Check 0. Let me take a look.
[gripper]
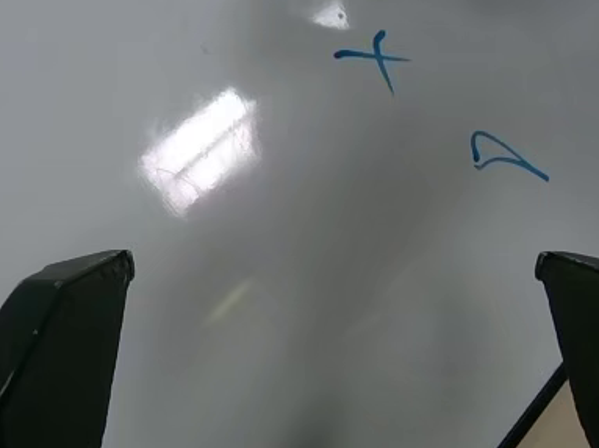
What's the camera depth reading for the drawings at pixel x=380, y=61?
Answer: Looks like 7.5 inches.
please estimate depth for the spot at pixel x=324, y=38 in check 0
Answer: Estimated at 7.3 inches.
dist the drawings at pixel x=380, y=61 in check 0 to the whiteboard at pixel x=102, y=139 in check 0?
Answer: It comes to 3.4 inches.
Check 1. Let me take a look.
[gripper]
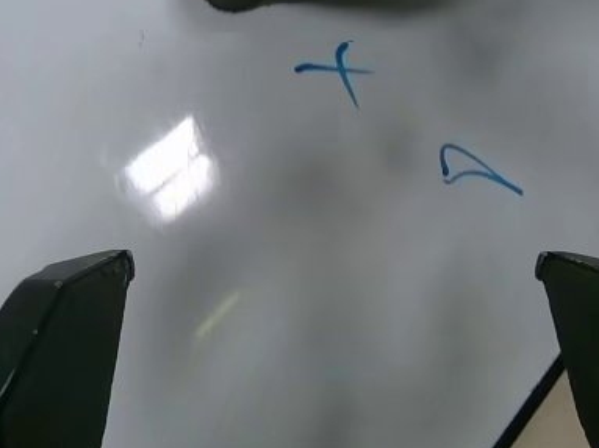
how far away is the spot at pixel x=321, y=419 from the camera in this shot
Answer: 6.4 inches.
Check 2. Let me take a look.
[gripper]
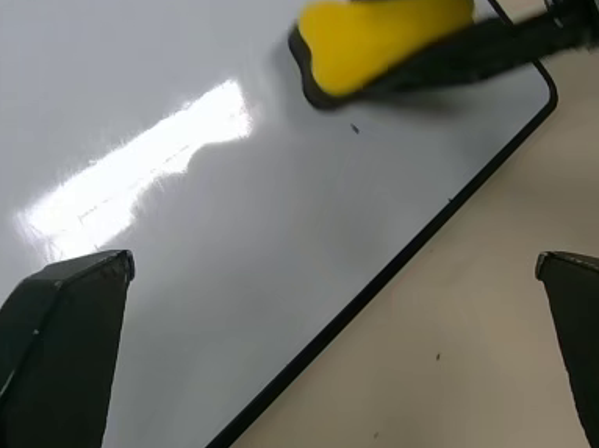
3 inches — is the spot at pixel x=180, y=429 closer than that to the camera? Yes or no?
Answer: No
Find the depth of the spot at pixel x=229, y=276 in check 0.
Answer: Close to 6.5 inches.
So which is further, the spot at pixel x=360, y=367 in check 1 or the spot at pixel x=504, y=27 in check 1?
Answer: The spot at pixel x=504, y=27 in check 1 is further.
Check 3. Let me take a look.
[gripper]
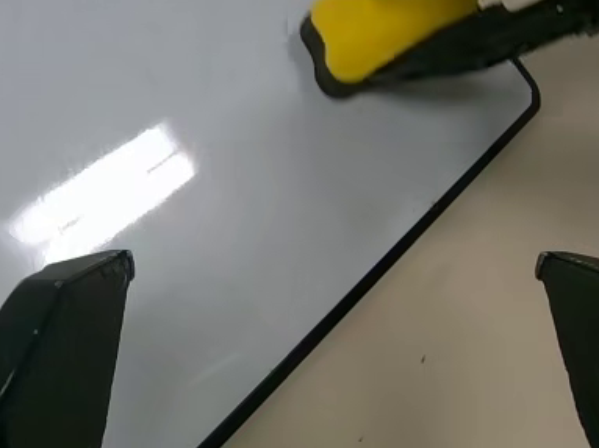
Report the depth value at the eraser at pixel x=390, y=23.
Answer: Roughly 8.5 inches from the viewpoint.
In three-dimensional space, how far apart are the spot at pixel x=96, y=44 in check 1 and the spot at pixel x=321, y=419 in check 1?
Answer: Somewhere around 4.5 inches.
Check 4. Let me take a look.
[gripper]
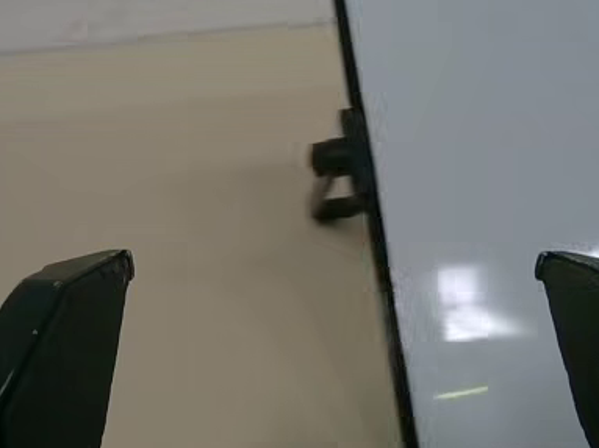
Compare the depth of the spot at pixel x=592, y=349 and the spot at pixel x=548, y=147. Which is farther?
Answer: The more distant is the spot at pixel x=548, y=147.
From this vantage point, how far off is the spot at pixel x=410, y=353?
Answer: Looks like 7.8 inches.
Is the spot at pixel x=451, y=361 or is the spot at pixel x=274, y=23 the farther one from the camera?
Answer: The spot at pixel x=274, y=23, it's more distant.
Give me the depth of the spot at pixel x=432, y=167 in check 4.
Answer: Its depth is about 8.6 inches.
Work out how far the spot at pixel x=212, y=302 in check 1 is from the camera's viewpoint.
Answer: Somewhere near 6.2 inches.
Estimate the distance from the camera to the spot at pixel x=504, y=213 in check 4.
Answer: I'd say 8.4 inches.
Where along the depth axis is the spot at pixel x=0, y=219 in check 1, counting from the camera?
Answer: Roughly 5.7 inches.
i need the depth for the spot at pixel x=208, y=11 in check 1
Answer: The depth is 6.8 inches.
